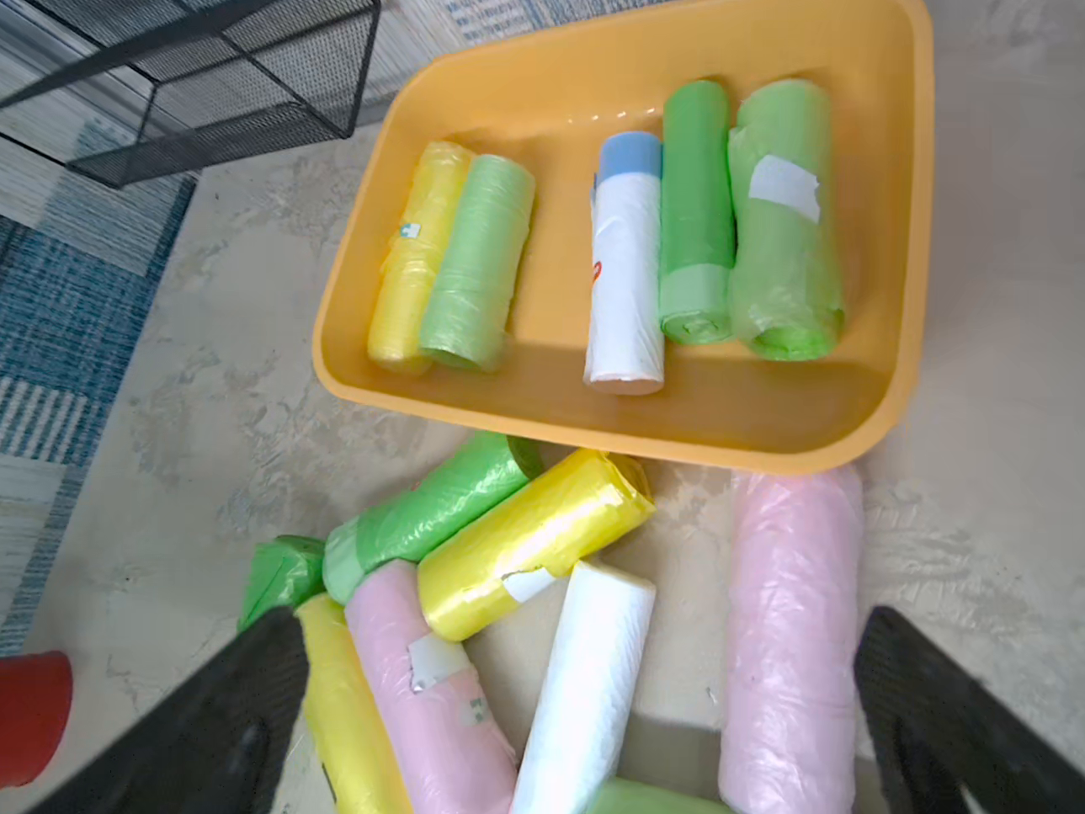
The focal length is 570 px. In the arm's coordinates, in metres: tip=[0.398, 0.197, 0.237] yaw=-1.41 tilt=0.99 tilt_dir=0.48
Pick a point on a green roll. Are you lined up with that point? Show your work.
Green roll: at (788, 313)
Where the gripper would land, going straight down: (759, 641)
Gap right in the picture ~ 0.033 m
Gap up in the picture ~ 0.127 m
Picture right, in the arm's axes = (cos(yaw), sin(yaw)) = (cos(-1.41), sin(-1.41)) = (0.160, -0.987)
Picture up, in the arm's axes = (-sin(yaw), cos(yaw)) = (0.987, 0.160)
Move = gap right * picture right + gap up * picture up = 0.033 * (0.160, -0.987) + 0.127 * (0.987, 0.160) = (0.131, -0.012) m
Goal = tip + move = (0.398, 0.197) + (0.131, -0.012) = (0.529, 0.185) m
Length of the move = sqrt(0.131**2 + (-0.012)**2) = 0.132 m
Lined up (within 0.02 m)? 0.132 >= 0.02, so no
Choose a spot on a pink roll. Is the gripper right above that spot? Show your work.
Pink roll: at (451, 748)
Where the gripper would land, going straight down: (759, 641)
Gap right in the picture ~ -0.155 m
Gap up in the picture ~ -0.047 m
Picture right, in the arm's axes = (cos(yaw), sin(yaw)) = (cos(-1.41), sin(-1.41)) = (0.160, -0.987)
Picture up, in the arm's axes = (-sin(yaw), cos(yaw)) = (0.987, 0.160)
Move = gap right * picture right + gap up * picture up = -0.155 * (0.160, -0.987) + (-0.047) * (0.987, 0.160) = (-0.071, 0.145) m
Goal = tip + move = (0.398, 0.197) + (-0.071, 0.145) = (0.327, 0.342) m
Length of the move = sqrt((-0.071)**2 + 0.145**2) = 0.161 m
Lined up (within 0.02 m)? 0.161 >= 0.02, so no
